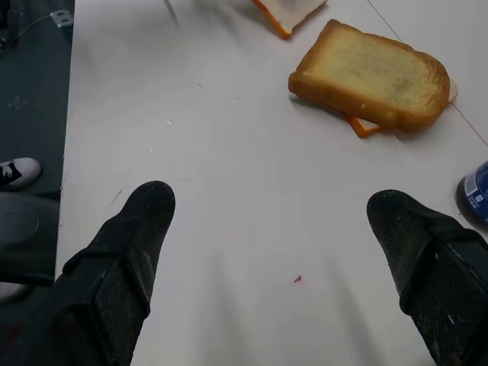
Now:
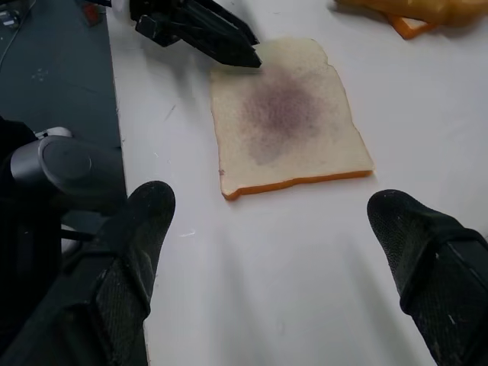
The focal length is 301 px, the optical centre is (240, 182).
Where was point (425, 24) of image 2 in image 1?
[377, 126]
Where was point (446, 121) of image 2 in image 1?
hidden
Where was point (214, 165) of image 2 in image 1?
hidden
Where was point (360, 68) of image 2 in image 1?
[314, 164]
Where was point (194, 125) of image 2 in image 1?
hidden
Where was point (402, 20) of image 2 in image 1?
[357, 120]
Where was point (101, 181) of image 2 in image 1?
[47, 243]
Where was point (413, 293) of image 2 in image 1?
on the gripper
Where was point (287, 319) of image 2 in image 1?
out of view
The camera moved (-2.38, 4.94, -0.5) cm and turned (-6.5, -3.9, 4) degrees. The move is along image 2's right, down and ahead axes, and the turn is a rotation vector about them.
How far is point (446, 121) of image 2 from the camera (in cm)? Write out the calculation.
Same point in image 1: hidden, so can't triangulate
Estimated depth ≈ 23.5 cm
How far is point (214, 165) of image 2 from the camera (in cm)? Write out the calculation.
Same point in image 1: hidden, so can't triangulate
Estimated depth ≈ 22.6 cm
